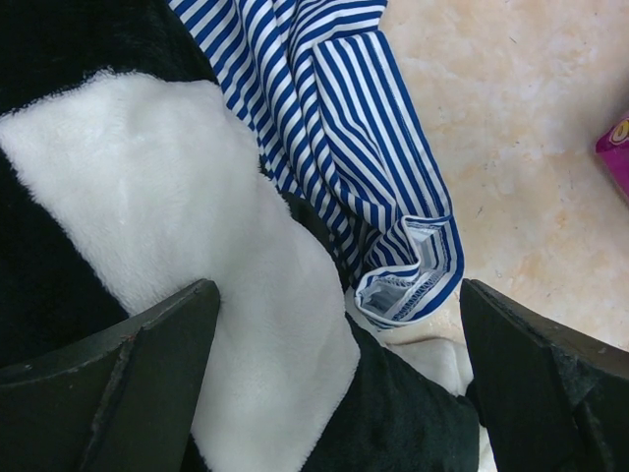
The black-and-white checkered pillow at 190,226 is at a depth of 13.9 centimetres.
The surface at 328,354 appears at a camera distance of 16.7 centimetres.
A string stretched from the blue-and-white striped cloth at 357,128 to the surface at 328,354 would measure 16.7 centimetres.
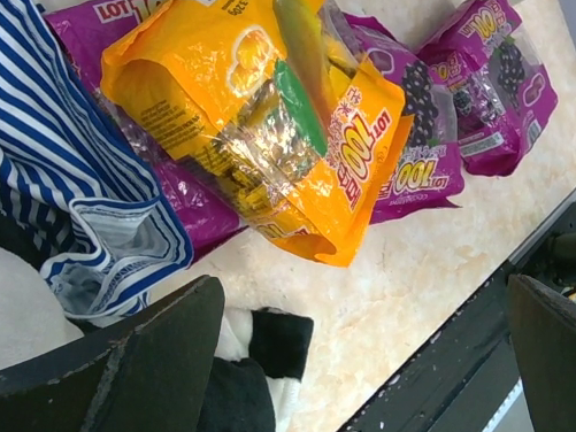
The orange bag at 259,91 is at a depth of 25.8 centimetres.
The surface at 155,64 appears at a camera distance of 23.1 centimetres.
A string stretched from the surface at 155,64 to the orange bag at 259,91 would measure 5.1 centimetres.
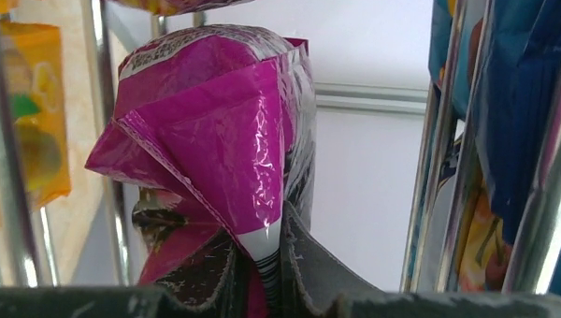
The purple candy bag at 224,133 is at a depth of 9.7 centimetres.
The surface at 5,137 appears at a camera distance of 12.9 centimetres.
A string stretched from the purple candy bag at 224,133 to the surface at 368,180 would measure 45.7 centimetres.
